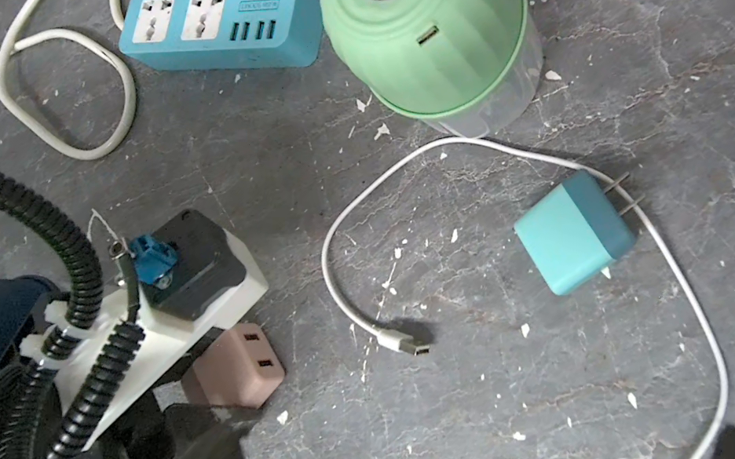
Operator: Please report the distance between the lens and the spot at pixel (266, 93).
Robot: 15.4 inches
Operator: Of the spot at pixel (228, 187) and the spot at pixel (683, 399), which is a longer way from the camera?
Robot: The spot at pixel (228, 187)
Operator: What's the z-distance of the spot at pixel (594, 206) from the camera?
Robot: 9.3 inches
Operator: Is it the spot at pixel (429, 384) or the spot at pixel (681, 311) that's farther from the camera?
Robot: The spot at pixel (429, 384)
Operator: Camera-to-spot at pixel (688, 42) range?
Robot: 9.5 inches
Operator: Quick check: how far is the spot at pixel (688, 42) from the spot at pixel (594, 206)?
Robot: 4.0 inches
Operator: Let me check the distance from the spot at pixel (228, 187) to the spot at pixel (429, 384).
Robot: 7.6 inches
